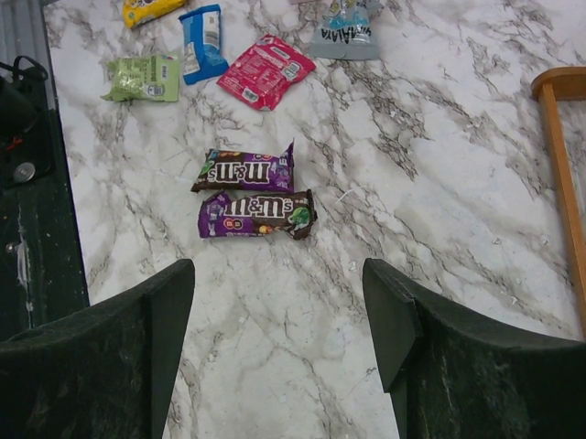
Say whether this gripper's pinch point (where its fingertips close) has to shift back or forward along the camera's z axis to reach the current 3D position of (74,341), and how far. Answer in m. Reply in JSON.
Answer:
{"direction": "back", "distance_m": 0.080}

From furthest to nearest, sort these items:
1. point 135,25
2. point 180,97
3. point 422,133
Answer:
point 135,25
point 180,97
point 422,133

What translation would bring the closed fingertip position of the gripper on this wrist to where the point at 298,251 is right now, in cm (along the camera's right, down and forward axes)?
(1.1, 1.4, 23.0)

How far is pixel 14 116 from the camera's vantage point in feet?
1.51

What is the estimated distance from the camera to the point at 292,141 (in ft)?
1.42

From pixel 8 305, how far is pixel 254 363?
28.8cm

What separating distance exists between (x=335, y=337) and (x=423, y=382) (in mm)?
267

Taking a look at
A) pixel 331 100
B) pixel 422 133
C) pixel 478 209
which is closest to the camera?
pixel 478 209

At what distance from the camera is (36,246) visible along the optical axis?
1.383 ft

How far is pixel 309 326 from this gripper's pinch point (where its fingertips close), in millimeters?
218

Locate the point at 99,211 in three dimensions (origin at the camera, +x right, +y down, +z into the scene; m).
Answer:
(-0.235, -0.011, 0.430)

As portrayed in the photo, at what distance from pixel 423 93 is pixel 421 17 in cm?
12.9

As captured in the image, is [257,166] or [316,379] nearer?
[316,379]

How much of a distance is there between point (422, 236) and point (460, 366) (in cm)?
31.8

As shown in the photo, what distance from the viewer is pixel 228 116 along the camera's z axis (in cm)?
45.8

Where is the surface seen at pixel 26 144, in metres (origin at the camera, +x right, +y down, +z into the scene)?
(-0.360, -0.102, 0.477)

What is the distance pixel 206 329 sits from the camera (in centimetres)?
36.1

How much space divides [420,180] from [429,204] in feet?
0.10

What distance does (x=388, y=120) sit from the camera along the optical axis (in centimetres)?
42.6

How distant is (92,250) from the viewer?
0.41 m

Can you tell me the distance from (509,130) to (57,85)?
610 millimetres

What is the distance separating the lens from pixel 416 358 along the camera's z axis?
9.0 cm

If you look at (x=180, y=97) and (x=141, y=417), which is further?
(x=180, y=97)

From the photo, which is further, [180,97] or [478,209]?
[180,97]

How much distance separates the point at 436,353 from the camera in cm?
7.8

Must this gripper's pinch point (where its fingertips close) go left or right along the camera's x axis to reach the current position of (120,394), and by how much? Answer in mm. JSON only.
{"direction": "left", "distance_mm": 34}

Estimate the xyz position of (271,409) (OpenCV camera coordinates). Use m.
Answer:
(-0.021, 0.172, 0.327)
